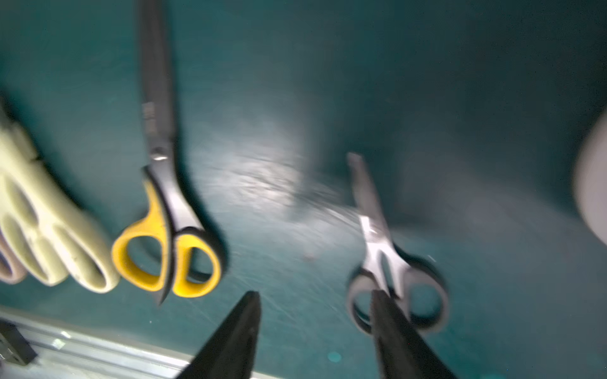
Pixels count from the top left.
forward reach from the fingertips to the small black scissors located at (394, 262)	0.029m
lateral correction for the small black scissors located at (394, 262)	Right
